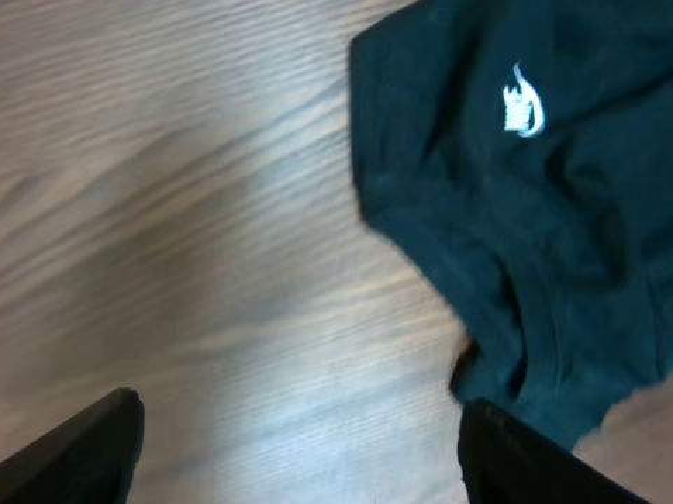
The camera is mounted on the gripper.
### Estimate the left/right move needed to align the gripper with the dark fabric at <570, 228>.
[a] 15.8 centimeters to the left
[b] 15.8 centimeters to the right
[b] 15.8 centimeters to the right

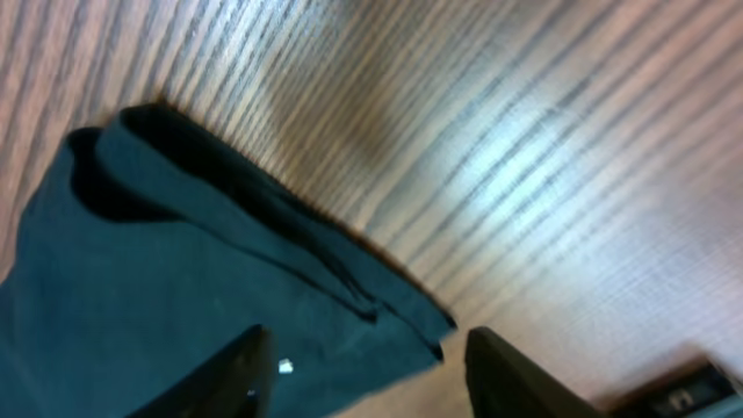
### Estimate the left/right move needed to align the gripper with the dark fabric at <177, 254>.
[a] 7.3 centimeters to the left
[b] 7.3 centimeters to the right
[a] 7.3 centimeters to the left

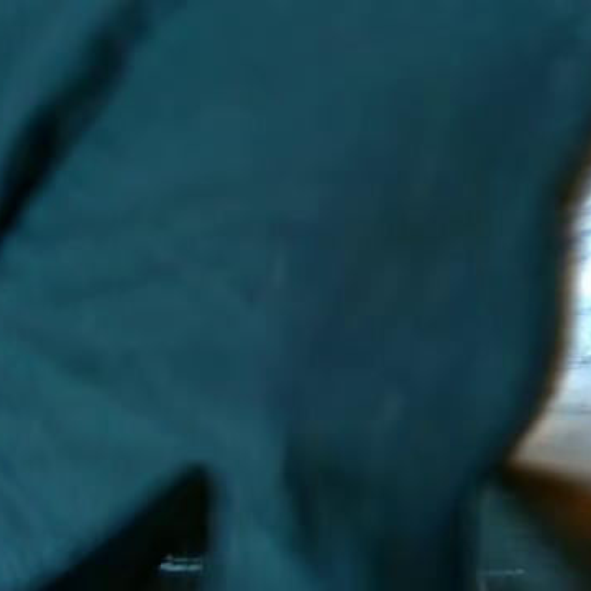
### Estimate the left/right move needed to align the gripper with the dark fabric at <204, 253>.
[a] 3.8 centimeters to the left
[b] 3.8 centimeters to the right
[a] 3.8 centimeters to the left

